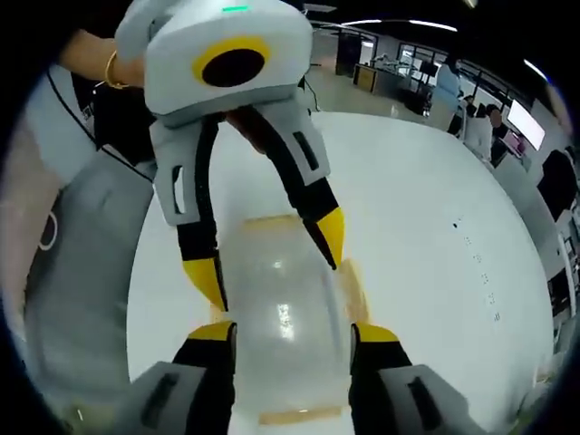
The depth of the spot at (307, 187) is 12 cm.
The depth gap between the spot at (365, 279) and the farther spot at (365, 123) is 28 cm.
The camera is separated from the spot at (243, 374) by 16 cm.
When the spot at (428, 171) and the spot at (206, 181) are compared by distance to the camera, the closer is the spot at (206, 181).
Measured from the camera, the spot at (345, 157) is 38 cm away.
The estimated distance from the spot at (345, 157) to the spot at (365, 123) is 25 cm.
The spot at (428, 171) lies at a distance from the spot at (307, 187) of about 44 cm.
